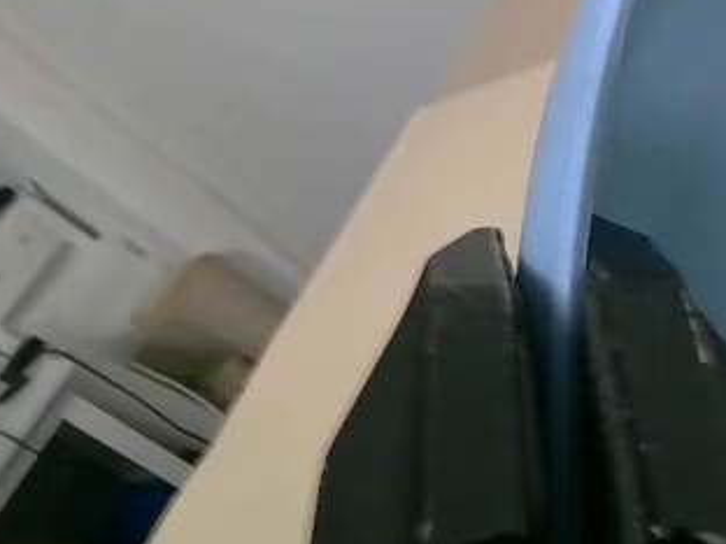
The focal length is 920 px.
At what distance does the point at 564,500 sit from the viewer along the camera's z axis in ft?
0.234

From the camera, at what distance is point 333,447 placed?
6.7 cm

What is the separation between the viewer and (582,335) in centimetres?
7.2

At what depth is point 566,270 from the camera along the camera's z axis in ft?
0.244

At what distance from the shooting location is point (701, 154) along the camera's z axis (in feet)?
0.420

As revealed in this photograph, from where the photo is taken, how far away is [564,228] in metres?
0.075

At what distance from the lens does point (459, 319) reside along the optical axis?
0.071 meters

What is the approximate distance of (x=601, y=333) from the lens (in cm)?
6.9

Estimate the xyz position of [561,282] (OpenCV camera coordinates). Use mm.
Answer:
(16, 1, 74)

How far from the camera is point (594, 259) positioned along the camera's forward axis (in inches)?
2.99
